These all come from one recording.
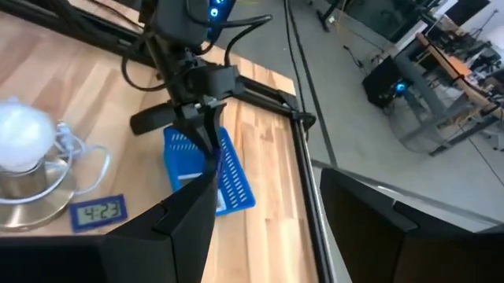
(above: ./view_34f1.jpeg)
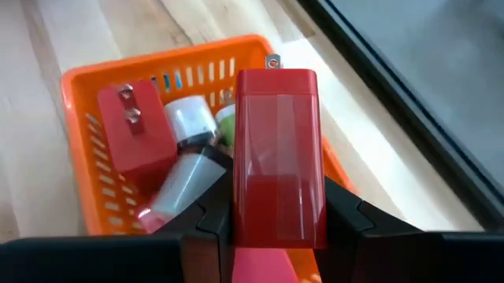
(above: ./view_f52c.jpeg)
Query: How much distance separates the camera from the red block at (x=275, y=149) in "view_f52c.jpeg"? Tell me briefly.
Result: About 7.8 centimeters from the camera.
